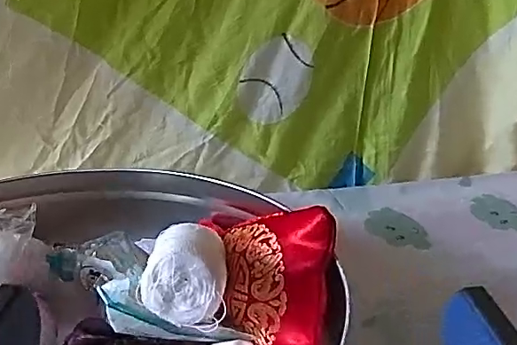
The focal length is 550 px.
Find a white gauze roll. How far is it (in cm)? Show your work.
Position in the image: (186, 275)
Endpoints: (169, 321), (204, 226)
Apparent size = √((204 - 169)² + (321 - 226)²) = 101 px
Actual size ≈ 4.2 cm
Distance from the camera = focal length × actual size / apparent size = 550 × 4.2 / 101 = 22.9 cm
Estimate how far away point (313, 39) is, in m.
0.417
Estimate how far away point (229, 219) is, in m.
0.319
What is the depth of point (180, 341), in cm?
23.0
